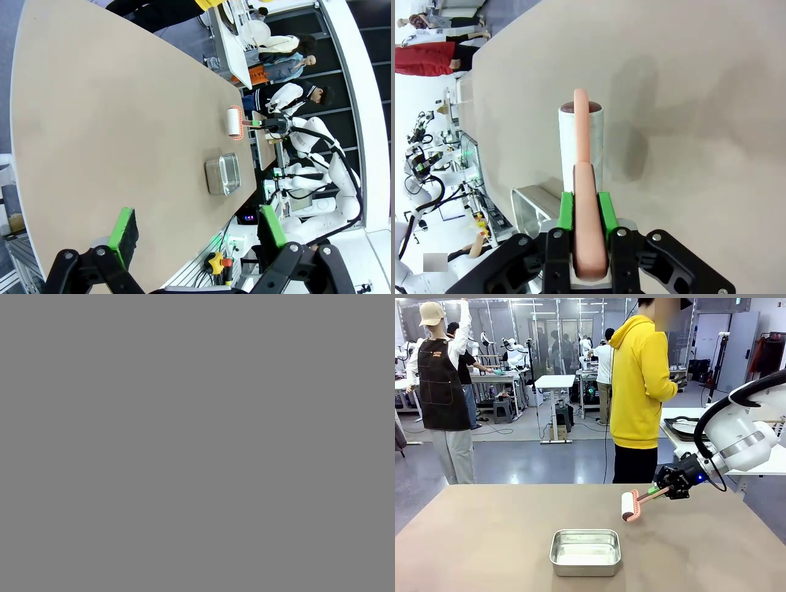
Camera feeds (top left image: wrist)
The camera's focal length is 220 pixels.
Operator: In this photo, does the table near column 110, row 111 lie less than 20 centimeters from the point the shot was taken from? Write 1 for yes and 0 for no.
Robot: 0
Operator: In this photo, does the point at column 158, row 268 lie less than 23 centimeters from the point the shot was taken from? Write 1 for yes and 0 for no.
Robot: 0
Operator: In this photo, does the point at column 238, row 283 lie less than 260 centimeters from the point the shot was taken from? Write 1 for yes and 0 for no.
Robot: 1
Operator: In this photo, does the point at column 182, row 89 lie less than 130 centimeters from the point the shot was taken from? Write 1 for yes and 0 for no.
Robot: 1
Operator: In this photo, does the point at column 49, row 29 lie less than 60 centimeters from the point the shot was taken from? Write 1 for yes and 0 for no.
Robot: 1
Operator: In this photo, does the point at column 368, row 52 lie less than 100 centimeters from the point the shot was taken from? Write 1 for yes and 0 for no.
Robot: 0
